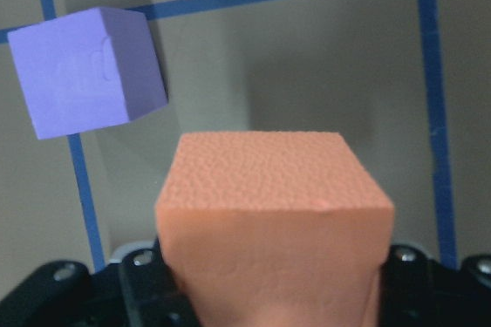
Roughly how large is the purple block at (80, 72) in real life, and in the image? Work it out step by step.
Real size ≈ 7.9 cm
Endpoints: (23, 88), (154, 53)
Size in pixels = √((154 - 23)² + (88 - 53)²) = 136 px
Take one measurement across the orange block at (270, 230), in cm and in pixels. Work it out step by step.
Real size ≈ 5.7 cm
Endpoints: (158, 230), (391, 230)
Size in pixels = 391 - 158 = 233 px
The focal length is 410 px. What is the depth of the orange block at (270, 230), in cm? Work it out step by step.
Depth = focal length · real size / size in pixels = 410 · 5.7 / 233 = 10.0 cm
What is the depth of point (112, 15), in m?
0.218
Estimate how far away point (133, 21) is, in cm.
24.4
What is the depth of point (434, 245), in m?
0.254
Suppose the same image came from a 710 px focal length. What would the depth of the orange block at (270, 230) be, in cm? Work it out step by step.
Depth = focal length · real size / size in pixels = 710 · 5.7 / 233 = 17.4 cm
